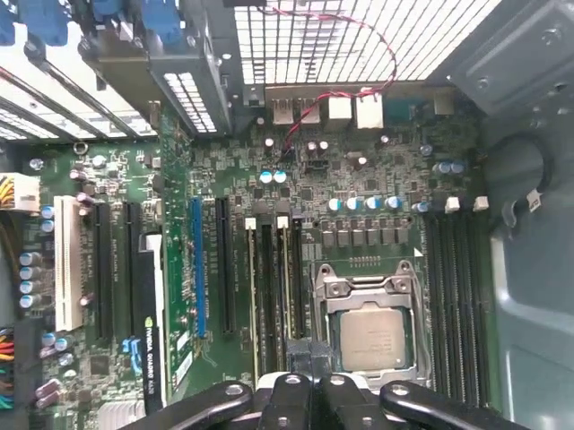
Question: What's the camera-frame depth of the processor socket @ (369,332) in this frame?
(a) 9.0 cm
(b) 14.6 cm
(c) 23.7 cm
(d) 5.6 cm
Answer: c

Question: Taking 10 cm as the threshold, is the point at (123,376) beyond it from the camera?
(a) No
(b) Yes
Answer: b

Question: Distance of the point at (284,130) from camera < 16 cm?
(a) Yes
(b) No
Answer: b

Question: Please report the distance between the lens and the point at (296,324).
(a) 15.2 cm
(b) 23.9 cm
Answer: b

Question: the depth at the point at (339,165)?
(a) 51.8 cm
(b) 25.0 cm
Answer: b

